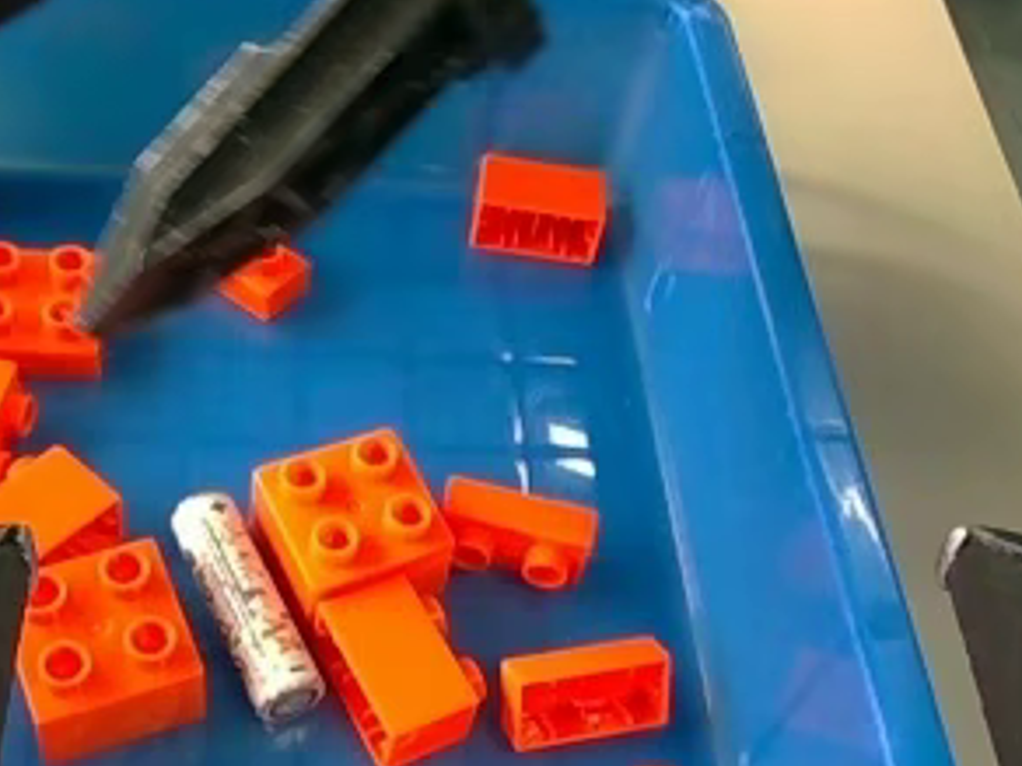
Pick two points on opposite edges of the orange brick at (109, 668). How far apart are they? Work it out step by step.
Actual size ≈ 3.2 cm
Opposite edges: (75, 561), (131, 738)
Size in the image = √((131 − 75)² + (738 − 561)²) = 186 px
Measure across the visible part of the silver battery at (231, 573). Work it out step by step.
Actual size ≈ 4.4 cm
Opposite edges: (195, 494), (298, 716)
Size in the image = √((298 − 195)² + (716 − 494)²) = 245 px
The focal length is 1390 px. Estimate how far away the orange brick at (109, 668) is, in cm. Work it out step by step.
Distance from the camera = focal length × actual size / size in the image = 1390 × 3.2 / 186 = 23.9 cm
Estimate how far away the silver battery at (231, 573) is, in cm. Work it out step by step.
Distance from the camera = focal length × actual size / size in the image = 1390 × 4.4 / 245 = 25.0 cm
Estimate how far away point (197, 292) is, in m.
0.213
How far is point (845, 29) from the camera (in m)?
0.390
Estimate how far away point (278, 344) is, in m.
0.292
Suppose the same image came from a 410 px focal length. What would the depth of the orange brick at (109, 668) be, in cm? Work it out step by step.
Distance from the camera = focal length × actual size / size in the image = 410 × 3.2 / 186 = 7.1 cm
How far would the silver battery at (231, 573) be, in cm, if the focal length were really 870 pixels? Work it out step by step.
Distance from the camera = focal length × actual size / size in the image = 870 × 4.4 / 245 = 15.6 cm
